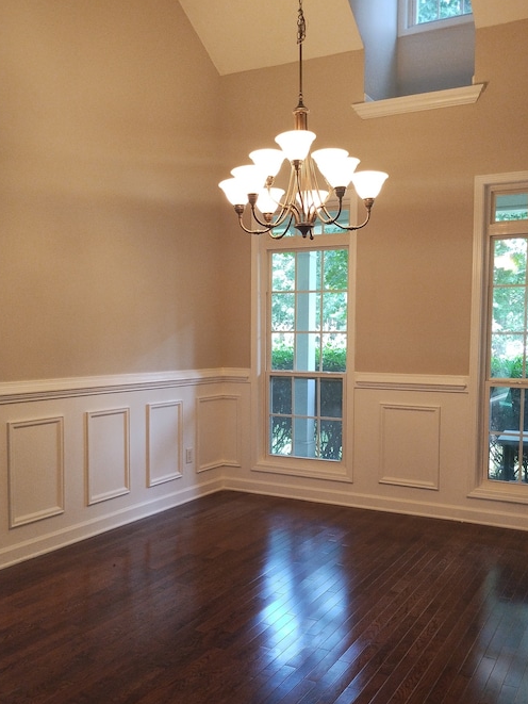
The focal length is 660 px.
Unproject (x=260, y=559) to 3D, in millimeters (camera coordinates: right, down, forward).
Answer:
(-22, 1237, 3907)

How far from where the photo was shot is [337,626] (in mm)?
3023

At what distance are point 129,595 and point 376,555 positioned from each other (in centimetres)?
151

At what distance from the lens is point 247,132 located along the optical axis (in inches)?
214

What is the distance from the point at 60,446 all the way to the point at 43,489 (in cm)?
27

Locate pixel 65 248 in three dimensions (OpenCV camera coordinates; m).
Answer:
(-1.21, -0.63, 4.10)

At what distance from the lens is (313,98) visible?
522 cm

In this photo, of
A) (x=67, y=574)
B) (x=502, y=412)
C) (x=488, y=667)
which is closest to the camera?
(x=488, y=667)

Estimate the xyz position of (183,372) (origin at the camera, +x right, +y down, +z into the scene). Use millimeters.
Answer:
(-624, 159, 5162)

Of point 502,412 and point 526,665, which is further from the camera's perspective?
point 502,412

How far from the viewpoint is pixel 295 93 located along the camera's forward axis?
524 centimetres

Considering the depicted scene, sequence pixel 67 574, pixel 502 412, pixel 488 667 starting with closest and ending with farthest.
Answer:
1. pixel 488 667
2. pixel 67 574
3. pixel 502 412

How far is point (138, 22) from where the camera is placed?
466 centimetres

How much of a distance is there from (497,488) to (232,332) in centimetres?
243

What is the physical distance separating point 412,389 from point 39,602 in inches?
115

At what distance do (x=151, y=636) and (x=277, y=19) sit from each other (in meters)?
4.34

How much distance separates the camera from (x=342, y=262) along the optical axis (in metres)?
5.24

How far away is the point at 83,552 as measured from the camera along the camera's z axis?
4017 millimetres

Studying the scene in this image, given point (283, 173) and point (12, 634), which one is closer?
point (12, 634)

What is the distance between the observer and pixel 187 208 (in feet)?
17.0

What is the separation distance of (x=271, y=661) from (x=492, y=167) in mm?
3539

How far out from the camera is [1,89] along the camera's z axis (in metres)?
3.70
